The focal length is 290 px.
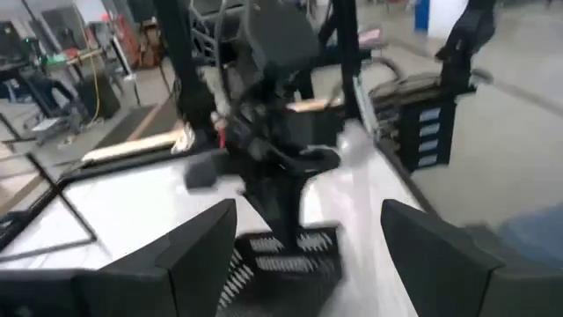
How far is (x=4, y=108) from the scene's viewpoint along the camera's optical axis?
3.199 meters

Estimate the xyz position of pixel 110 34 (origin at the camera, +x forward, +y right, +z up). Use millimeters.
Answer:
(3644, -2244, 1630)

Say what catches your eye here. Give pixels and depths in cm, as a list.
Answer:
- held basket [286,255]: 29.6 cm

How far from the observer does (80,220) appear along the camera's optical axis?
1.773ft

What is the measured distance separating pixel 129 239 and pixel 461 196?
4.665ft

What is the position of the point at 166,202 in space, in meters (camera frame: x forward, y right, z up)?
(0.539, -0.223, -0.078)

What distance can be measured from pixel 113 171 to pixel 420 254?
75.6 cm

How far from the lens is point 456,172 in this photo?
1510mm

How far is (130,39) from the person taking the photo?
382.4 centimetres

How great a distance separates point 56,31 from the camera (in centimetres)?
331.3

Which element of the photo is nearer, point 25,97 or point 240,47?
point 240,47

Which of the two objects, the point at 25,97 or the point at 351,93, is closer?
the point at 351,93

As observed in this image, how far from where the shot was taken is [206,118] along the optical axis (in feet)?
2.114

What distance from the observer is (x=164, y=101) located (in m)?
3.624

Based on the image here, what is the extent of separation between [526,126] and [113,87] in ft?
14.194

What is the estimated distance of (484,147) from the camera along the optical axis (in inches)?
64.24

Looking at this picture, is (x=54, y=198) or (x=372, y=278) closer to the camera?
(x=372, y=278)

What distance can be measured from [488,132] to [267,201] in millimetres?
1958
